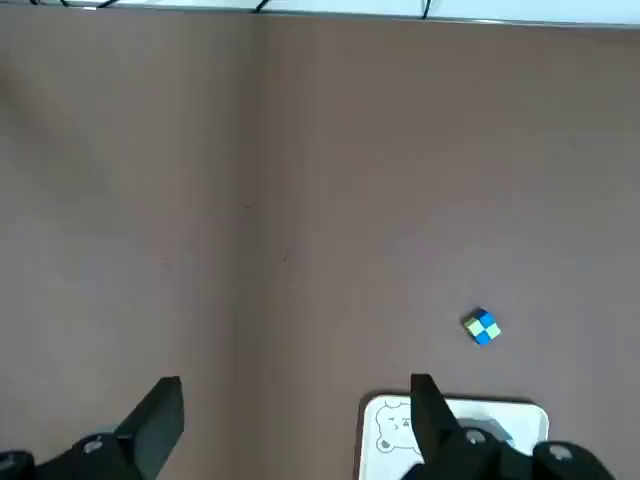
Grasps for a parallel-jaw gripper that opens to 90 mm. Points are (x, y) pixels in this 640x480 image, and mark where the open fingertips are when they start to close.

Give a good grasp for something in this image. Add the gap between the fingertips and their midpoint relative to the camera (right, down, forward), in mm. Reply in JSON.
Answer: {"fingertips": [[464, 337], [496, 316]], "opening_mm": 62, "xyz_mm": [258, 139, 626]}

